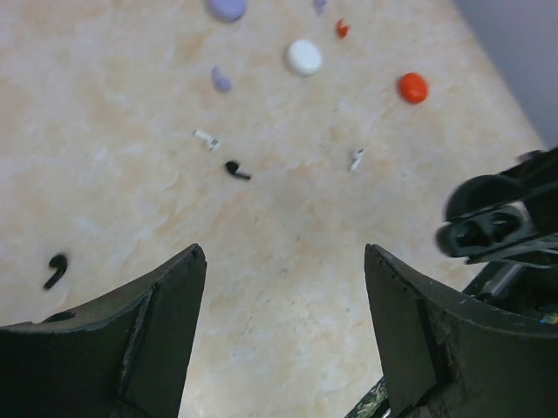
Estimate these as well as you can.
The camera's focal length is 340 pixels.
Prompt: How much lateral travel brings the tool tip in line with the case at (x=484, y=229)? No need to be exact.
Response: Right 11 cm

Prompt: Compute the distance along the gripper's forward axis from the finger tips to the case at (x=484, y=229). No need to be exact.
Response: 3 cm

